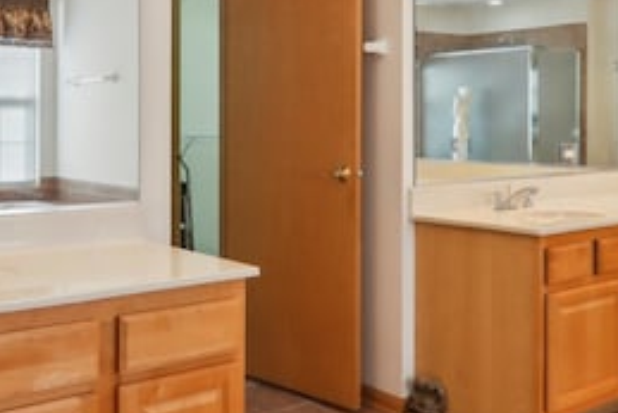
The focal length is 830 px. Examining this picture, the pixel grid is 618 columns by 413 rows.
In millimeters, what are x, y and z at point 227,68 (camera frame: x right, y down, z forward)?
(-392, -663, 3890)

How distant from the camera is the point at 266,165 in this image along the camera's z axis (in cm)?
377

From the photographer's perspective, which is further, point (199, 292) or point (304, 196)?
point (304, 196)

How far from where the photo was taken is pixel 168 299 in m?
2.02

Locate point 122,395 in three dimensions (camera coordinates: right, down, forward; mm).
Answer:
(-440, 437, 1954)

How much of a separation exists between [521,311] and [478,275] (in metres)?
0.22

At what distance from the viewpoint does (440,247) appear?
11.2 ft

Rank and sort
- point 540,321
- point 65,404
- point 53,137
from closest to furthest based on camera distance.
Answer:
point 65,404 < point 53,137 < point 540,321

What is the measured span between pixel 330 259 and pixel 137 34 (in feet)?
4.58

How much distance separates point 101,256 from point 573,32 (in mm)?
2782

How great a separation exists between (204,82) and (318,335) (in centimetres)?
192

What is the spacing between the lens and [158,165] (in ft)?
8.61

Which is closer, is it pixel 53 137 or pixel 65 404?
pixel 65 404

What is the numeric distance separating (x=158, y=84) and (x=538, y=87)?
6.62 feet

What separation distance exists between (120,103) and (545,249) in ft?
5.24

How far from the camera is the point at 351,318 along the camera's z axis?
350 cm

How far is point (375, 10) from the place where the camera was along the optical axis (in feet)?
11.4

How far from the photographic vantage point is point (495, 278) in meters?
3.22

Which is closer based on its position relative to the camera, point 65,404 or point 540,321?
point 65,404

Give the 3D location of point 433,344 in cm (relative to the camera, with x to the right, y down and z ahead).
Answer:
(48, 54, 346)

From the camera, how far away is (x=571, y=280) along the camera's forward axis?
3.22m

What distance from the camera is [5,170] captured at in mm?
2292

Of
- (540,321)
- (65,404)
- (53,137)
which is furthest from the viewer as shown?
(540,321)
